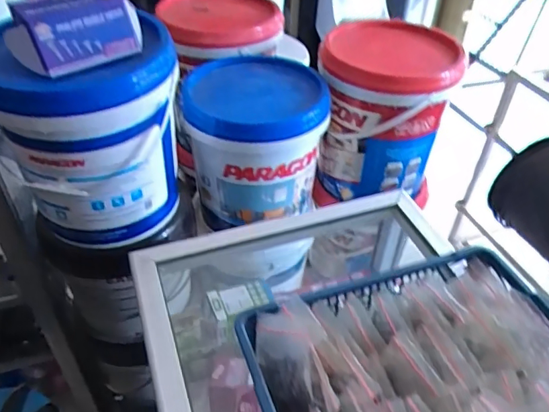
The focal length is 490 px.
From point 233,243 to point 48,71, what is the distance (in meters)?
0.365

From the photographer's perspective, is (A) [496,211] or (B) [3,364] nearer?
(B) [3,364]

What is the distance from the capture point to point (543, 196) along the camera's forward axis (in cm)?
139.8

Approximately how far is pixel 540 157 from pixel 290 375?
1.217m

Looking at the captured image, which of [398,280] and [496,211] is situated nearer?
[398,280]

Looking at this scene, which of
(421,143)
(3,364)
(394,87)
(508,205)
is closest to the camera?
(394,87)

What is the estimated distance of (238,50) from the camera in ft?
3.514

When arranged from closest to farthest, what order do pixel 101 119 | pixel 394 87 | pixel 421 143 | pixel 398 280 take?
pixel 398 280
pixel 101 119
pixel 394 87
pixel 421 143

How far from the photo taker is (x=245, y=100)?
100.4 centimetres

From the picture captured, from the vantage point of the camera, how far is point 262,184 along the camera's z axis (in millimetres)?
961

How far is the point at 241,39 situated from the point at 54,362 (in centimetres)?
97.3

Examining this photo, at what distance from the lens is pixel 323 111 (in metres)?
0.913

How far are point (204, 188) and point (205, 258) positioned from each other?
17.19 inches

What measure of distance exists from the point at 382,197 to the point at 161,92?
0.355 metres

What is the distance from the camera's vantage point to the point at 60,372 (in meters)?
1.335

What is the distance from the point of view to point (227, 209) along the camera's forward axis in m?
1.058

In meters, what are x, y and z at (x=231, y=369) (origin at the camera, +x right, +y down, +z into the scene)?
(-0.059, 0.223, 0.667)

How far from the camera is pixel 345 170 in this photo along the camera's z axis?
1136 mm

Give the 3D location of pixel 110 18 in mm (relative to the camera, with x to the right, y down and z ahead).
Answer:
(-242, -276, 718)

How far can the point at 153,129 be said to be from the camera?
0.757m

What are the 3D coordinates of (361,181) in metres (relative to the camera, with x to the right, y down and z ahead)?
(0.209, -0.059, 1.175)

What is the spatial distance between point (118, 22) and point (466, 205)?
1543 mm

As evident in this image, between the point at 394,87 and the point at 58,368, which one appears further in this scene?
the point at 58,368
